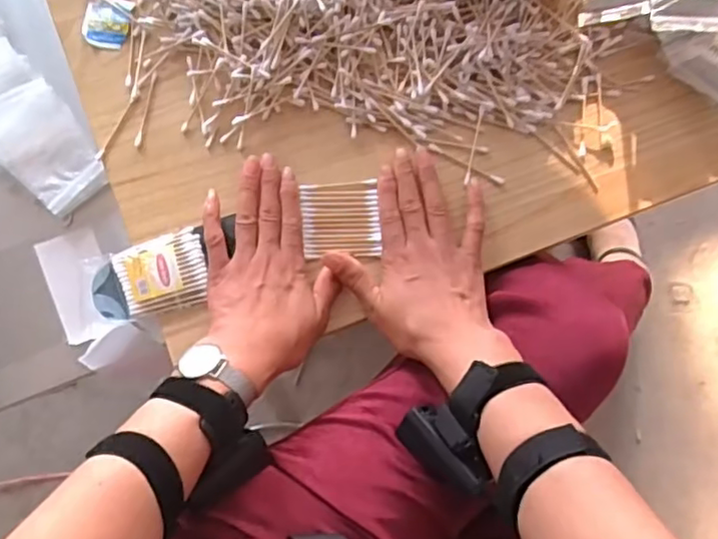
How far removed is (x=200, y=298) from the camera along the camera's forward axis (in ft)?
1.712

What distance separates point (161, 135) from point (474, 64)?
0.940 feet

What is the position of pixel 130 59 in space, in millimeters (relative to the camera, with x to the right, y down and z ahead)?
(-209, -192, 554)

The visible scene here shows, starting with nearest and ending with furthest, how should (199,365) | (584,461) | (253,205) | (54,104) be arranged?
(584,461), (199,365), (253,205), (54,104)

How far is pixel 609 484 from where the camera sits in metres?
0.358

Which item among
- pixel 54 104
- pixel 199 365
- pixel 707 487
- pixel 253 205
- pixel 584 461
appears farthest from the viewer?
pixel 707 487

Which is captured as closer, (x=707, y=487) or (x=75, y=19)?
(x=75, y=19)

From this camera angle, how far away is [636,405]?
112.5 cm

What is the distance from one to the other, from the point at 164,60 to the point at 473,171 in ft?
0.980

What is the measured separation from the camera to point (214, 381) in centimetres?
42.0

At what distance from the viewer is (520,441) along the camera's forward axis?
0.397m

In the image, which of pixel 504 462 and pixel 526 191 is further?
pixel 526 191

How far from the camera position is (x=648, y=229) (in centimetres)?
116.3

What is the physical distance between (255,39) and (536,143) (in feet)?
0.885

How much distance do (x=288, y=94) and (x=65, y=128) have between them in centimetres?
22.7

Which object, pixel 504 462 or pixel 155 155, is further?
pixel 155 155

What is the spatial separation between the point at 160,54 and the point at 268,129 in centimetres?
12.2

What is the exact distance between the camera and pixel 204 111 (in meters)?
0.547

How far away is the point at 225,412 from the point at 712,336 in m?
1.042

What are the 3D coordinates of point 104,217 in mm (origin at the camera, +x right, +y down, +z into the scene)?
(-250, -51, 592)

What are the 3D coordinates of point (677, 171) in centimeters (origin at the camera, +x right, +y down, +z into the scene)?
(29.2, -9.0, 58.9)

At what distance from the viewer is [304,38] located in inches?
21.36

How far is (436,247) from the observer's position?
20.57 inches
